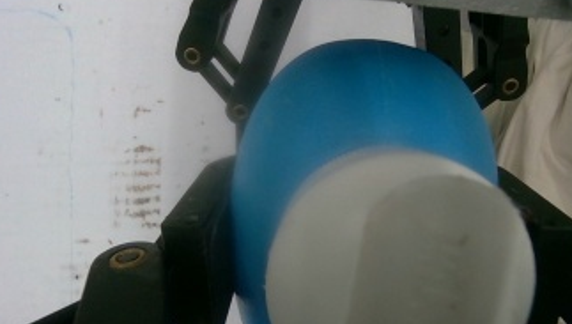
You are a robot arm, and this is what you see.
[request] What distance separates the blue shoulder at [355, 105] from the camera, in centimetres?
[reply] 7.1 cm
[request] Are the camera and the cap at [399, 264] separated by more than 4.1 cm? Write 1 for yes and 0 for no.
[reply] 1
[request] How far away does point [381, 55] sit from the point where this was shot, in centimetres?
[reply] 7.9 cm
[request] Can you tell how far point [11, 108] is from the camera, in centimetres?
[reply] 35.0 cm
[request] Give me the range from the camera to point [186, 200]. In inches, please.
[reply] 3.3 in
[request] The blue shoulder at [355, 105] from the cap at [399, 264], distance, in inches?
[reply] 1.2 in
